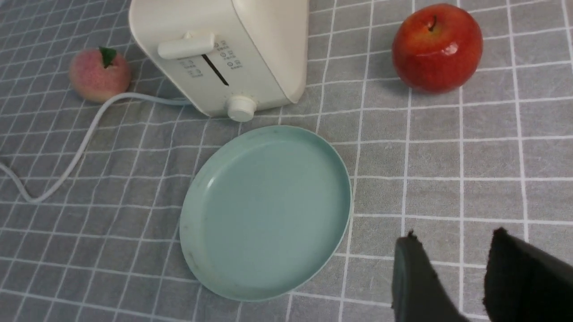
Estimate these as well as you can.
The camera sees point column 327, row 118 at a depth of 44.5 centimetres.
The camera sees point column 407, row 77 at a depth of 38.3 centimetres.
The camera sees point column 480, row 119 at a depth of 38.2 centimetres.
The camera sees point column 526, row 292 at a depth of 8.8 centimetres.
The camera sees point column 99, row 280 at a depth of 45.8 centimetres.
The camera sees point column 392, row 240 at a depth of 36.1 centimetres.
